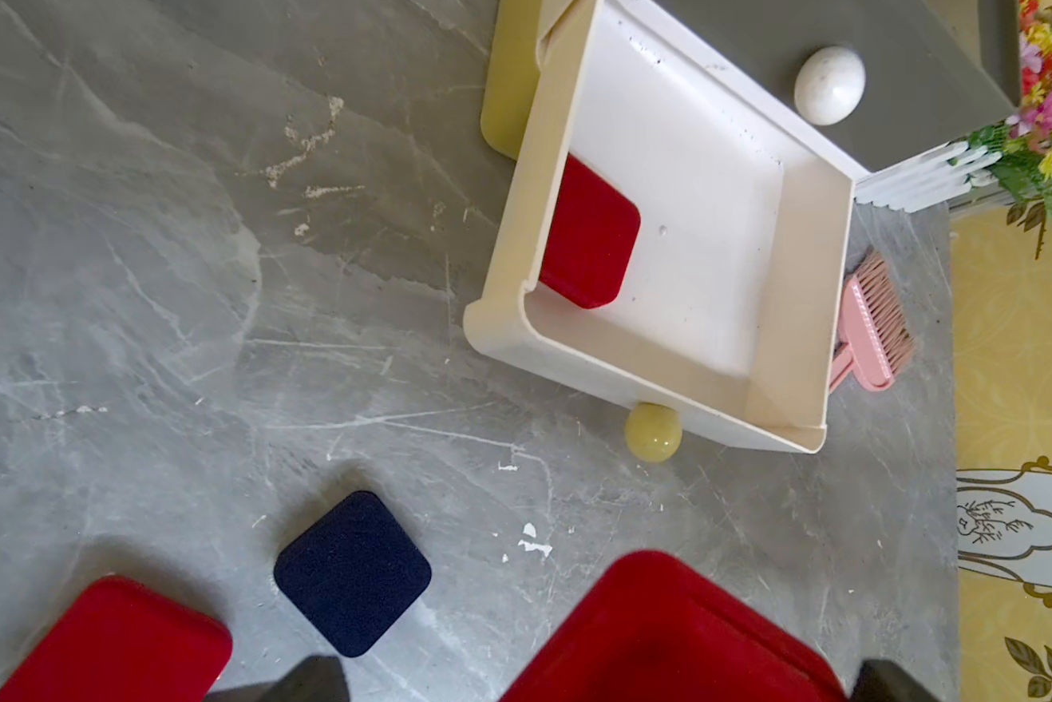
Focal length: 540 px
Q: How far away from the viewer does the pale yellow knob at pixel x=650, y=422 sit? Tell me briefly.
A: About 259 mm.
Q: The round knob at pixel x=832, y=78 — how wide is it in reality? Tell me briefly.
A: Something like 28 mm.
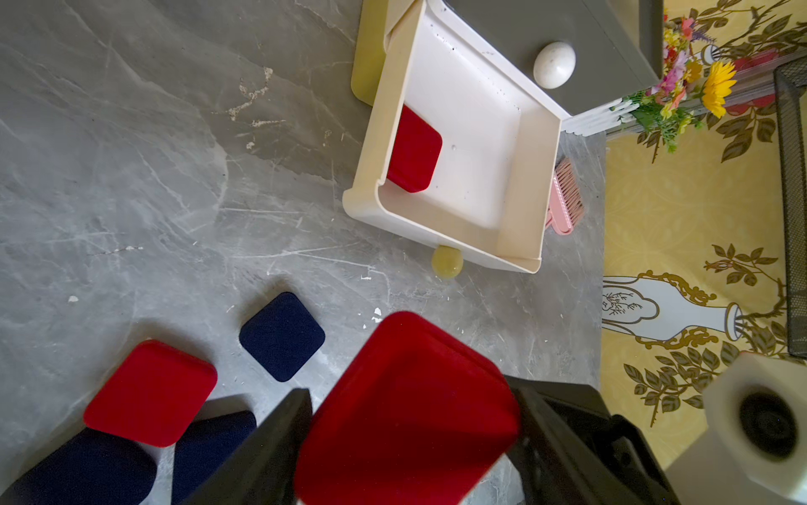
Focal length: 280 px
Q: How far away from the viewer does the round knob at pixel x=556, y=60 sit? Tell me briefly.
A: About 206 mm.
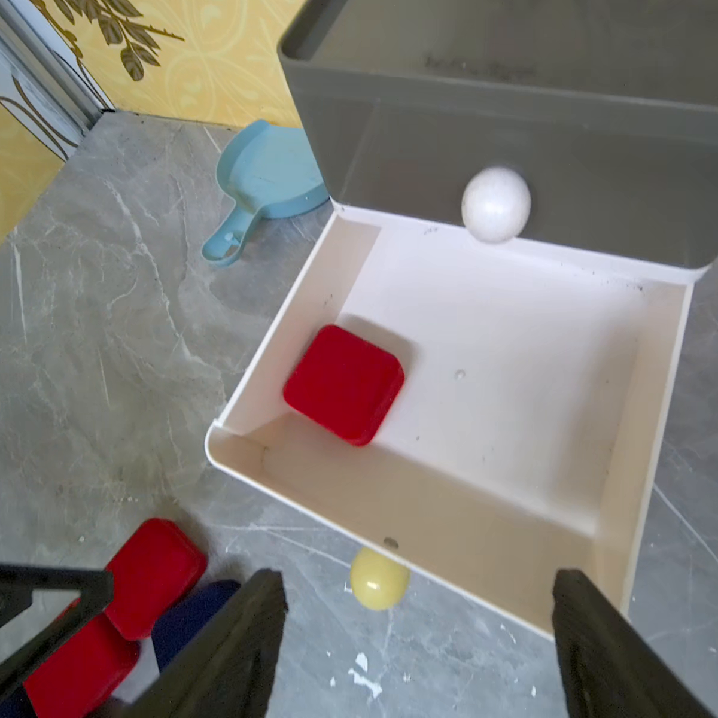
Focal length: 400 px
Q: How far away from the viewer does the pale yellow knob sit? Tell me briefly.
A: About 188 mm.
